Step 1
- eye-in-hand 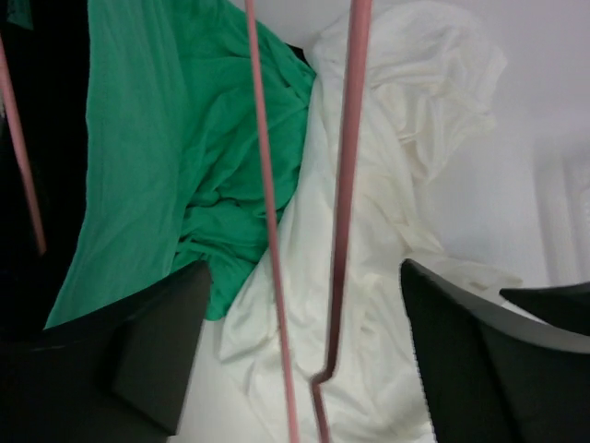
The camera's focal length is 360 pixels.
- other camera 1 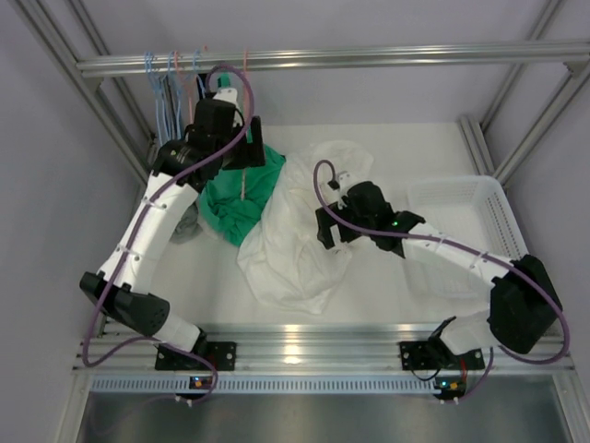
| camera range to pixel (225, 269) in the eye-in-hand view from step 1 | 418 mm |
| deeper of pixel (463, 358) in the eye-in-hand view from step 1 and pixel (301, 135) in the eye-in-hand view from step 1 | pixel (301, 135) in the eye-in-hand view from step 1 |
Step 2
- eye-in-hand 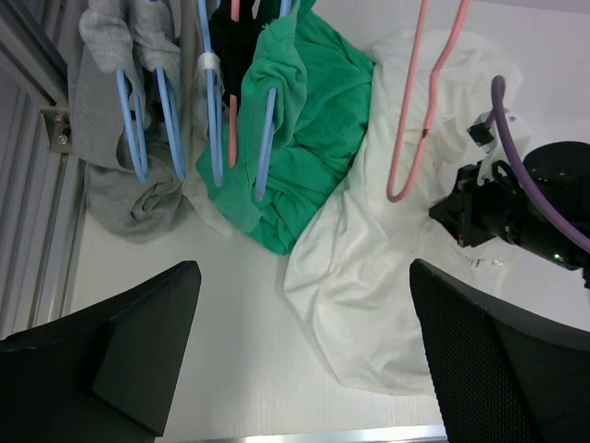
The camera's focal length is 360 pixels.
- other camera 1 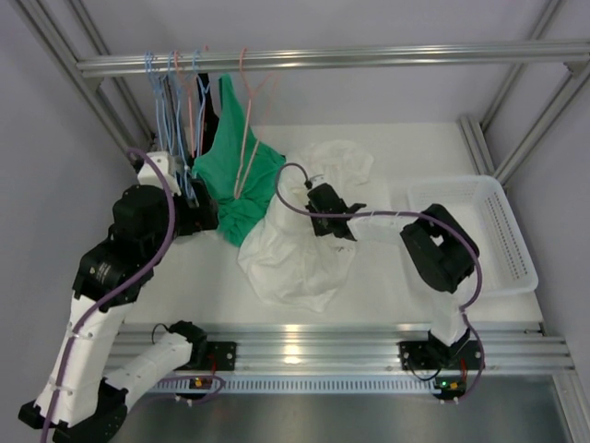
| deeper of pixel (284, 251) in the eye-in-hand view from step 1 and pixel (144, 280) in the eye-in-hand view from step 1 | pixel (284, 251) in the eye-in-hand view from step 1 |
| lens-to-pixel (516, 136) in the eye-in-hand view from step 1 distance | 513 mm |
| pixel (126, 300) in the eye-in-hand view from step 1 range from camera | 101 mm |
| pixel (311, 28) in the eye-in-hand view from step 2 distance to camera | 531 mm |
